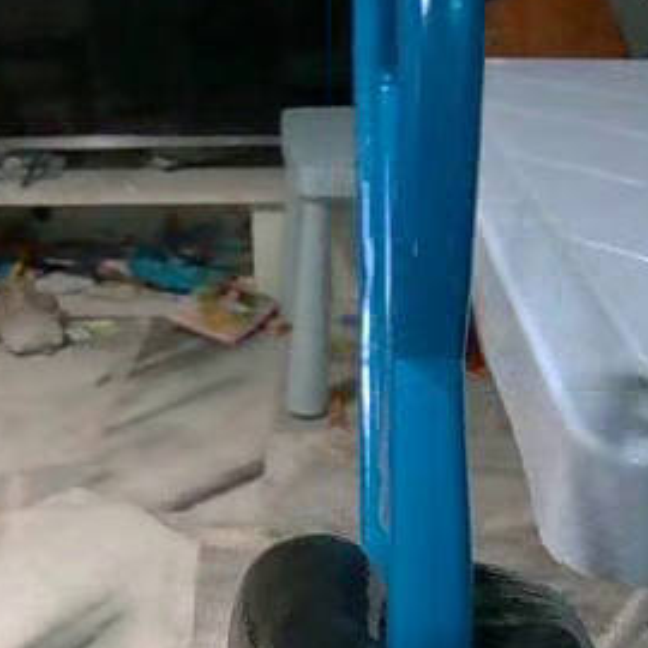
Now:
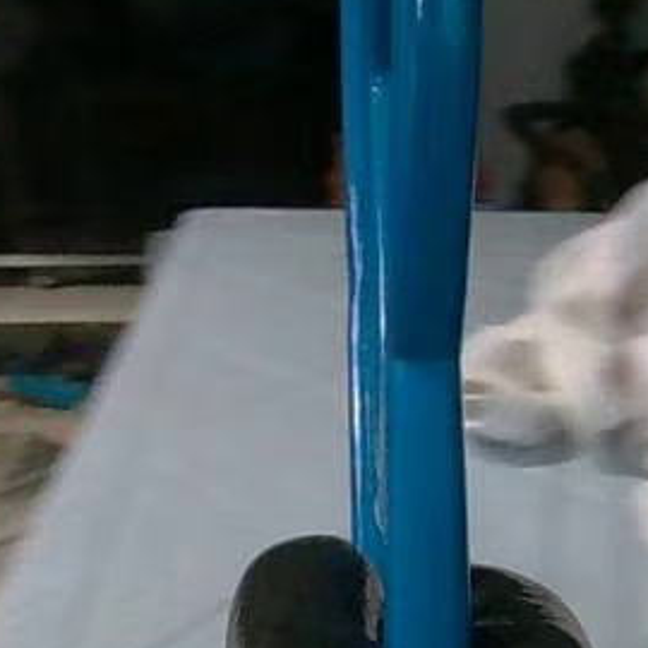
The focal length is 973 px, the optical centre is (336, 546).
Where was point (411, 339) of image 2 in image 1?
moved
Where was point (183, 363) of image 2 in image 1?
[525, 172]
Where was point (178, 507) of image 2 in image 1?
[623, 266]
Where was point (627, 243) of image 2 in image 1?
out of view
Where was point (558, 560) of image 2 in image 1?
out of view
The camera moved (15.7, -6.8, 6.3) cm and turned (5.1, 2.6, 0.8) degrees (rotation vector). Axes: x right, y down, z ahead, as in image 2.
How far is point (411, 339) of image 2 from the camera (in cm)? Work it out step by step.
Match in image 1: it moved, so can't triangulate
Estimated depth ≈ 7.6 cm
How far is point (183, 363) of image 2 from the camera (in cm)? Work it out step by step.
Match in image 1: (525, 172)
Lens distortion: small
Corrected for the turn = (525, 172) rotated by (-5.1, -2.6, -0.8) degrees = (470, 269)
Parallax in x = 470 − 183 = 287 px
Pixels from centre = 470 − 336 = 134 px
Depth = (focal length × move right − pixels from centre × move ahead) / parallax = (973 × 15.7 − 134 × 6.3) / 287 = (15276.1 − 844.2) / 287 = 14431.9 / 287 = 50.3 cm
